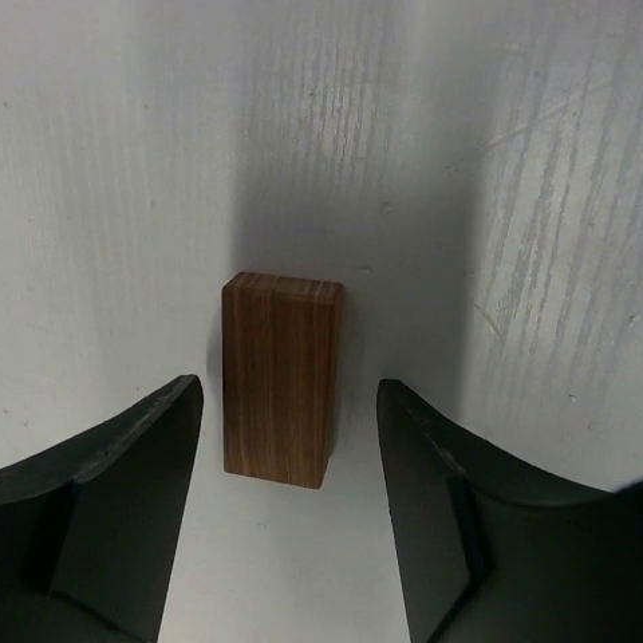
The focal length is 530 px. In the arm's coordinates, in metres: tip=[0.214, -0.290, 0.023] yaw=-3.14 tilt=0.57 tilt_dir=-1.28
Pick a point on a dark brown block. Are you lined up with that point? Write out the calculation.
Dark brown block: at (279, 320)
Going straight down, the gripper lands at: (288, 389)
Error right in the picture: about 0.000 m
Error up in the picture: about 0.024 m
Picture right, in the arm's axes = (cos(yaw), sin(yaw)) = (cos(-3.14), sin(-3.14)) = (-1.000, -0.002)
Picture up, in the arm's axes = (-sin(yaw), cos(yaw)) = (0.002, -1.000)
Move = error right * picture right + error up * picture up = 0.000 * (-1.000, -0.002) + 0.024 * (0.002, -1.000) = (0.000, -0.024) m
Target = tip + move = (0.214, -0.290) + (0.000, -0.024) = (0.214, -0.314) m
Distance to move = sqrt(0.000^2 + (-0.024)^2) = 0.024 m
Lined up (within 0.02 m)? 0.024 >= 0.02, so no
